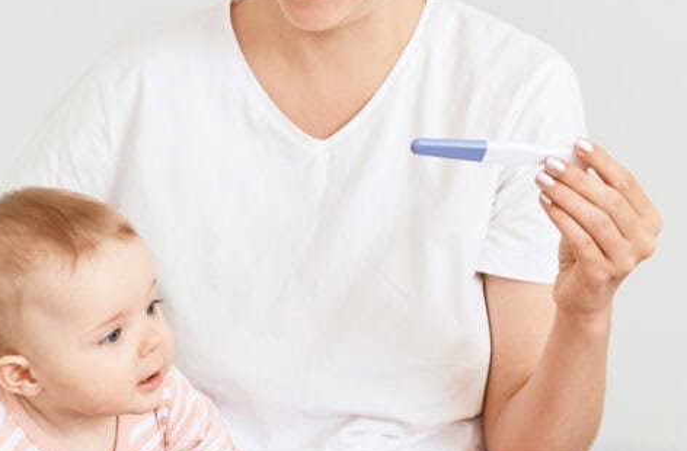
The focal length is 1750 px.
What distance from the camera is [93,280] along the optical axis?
124 cm

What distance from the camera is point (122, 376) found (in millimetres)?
1249

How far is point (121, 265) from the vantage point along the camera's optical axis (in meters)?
1.26

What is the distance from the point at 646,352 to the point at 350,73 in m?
1.45

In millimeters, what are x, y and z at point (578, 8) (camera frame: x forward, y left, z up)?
(2720, -360, 335)

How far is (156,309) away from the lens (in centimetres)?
131

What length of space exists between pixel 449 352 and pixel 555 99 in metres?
0.22

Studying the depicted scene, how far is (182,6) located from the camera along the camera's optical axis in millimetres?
3103

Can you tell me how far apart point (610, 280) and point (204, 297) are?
35cm

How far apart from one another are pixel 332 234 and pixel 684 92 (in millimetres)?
1351

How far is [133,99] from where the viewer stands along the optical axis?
147 cm

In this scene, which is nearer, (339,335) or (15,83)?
(339,335)

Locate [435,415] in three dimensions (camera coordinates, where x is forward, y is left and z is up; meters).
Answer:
(1.44, -0.07, -0.15)

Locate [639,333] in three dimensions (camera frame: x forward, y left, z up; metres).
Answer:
(2.80, -0.46, -0.17)

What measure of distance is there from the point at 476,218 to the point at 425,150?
18 cm

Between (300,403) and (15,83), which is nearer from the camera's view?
(300,403)

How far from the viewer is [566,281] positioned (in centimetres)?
130

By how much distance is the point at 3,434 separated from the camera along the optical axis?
1.25 meters

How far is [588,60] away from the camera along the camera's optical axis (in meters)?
2.73

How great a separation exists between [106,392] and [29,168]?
0.29 metres

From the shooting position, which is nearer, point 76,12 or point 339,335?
point 339,335
